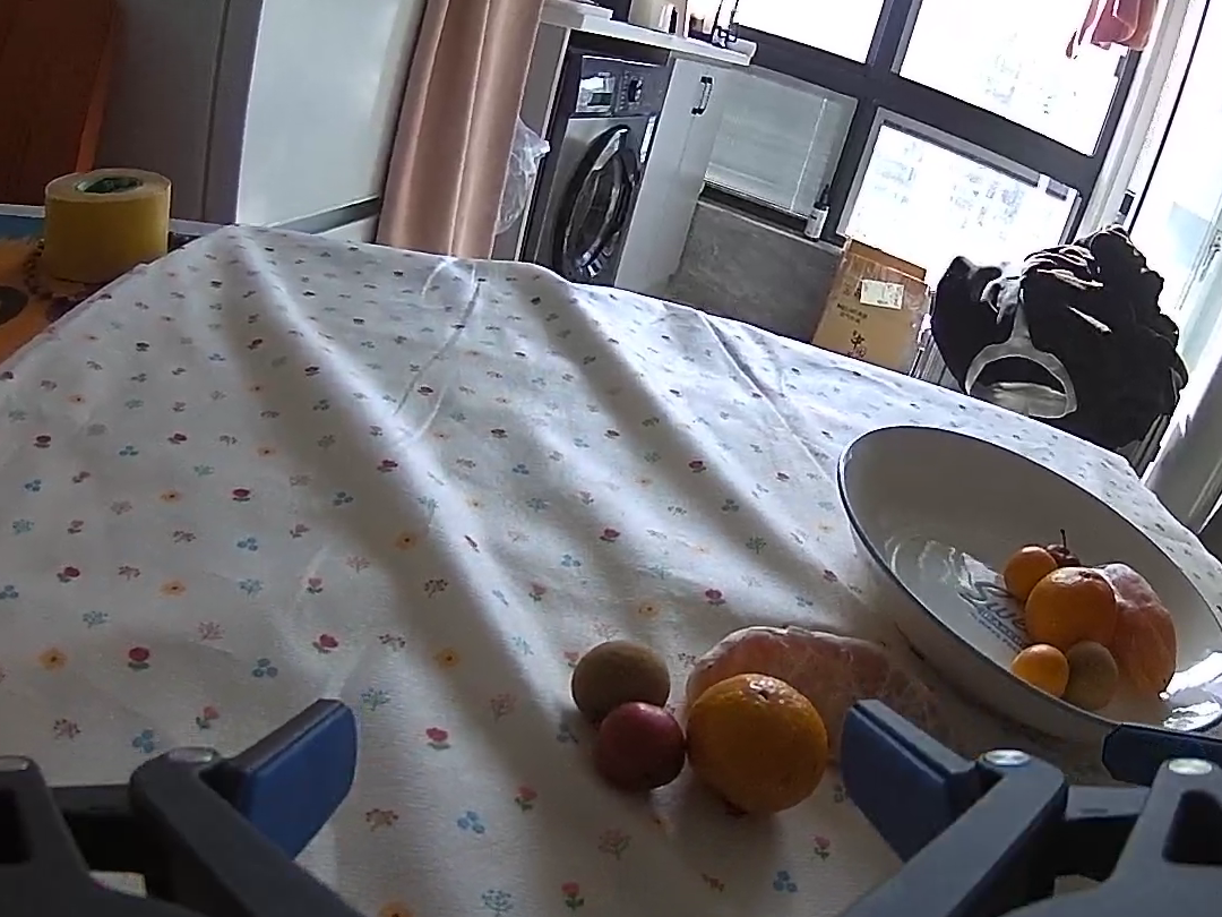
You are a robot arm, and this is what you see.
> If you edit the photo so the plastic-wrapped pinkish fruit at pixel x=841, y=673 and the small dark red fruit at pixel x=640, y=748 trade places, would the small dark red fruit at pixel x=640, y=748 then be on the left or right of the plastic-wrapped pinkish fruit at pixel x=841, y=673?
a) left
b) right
b)
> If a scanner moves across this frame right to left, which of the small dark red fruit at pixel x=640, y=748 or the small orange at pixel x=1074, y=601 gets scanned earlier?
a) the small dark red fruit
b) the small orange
b)
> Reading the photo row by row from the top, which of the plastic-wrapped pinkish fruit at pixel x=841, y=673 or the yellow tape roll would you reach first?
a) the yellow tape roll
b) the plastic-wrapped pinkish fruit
a)
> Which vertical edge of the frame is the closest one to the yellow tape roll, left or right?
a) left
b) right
a)
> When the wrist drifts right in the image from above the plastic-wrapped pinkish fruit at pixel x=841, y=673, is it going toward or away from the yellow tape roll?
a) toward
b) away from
b)
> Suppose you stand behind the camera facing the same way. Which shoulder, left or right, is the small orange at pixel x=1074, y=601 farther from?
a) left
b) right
a)
